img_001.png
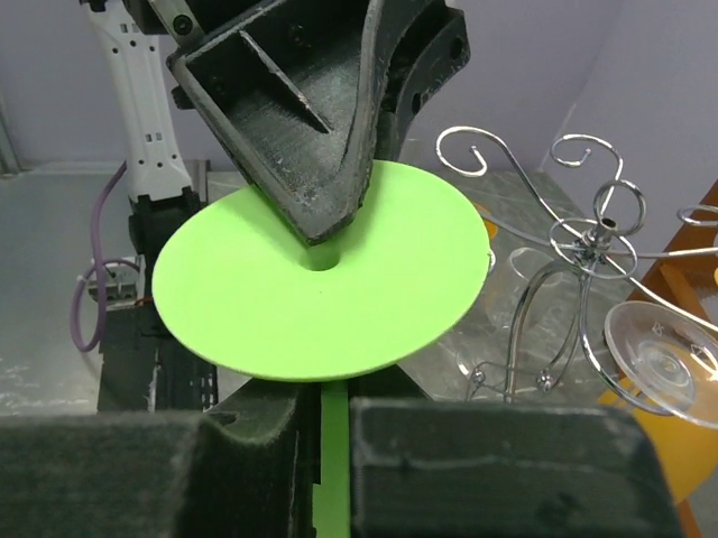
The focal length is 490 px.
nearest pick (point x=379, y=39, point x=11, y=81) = Point x=379, y=39
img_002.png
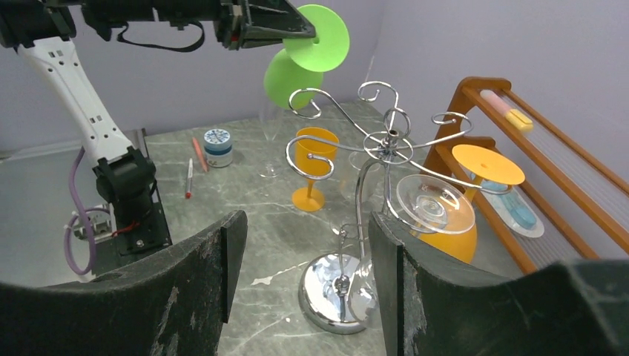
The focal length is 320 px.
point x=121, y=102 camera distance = 30.1 in
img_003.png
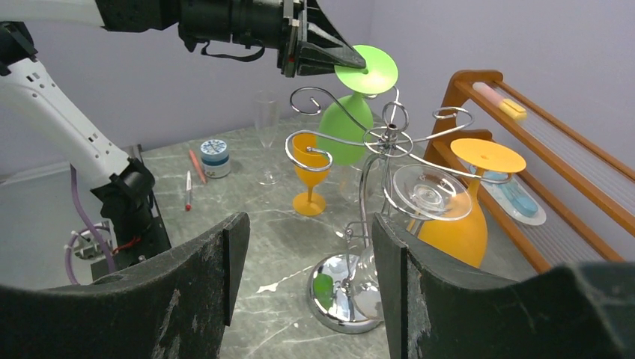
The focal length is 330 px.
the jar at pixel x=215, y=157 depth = 29.1 in
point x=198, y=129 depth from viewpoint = 35.3 in
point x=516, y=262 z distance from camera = 25.7 in
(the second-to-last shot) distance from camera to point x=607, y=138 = 22.3 in
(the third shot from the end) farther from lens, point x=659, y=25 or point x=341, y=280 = Point x=659, y=25
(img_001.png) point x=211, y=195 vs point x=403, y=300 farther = Point x=211, y=195
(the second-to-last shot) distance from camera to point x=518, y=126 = 19.3 in
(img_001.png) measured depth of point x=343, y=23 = 6.2 in
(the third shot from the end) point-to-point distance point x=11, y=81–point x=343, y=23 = 29.8 in
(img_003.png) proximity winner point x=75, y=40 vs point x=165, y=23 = Point x=165, y=23
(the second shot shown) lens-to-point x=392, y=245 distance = 3.9 in
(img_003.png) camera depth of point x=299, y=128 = 38.3 in
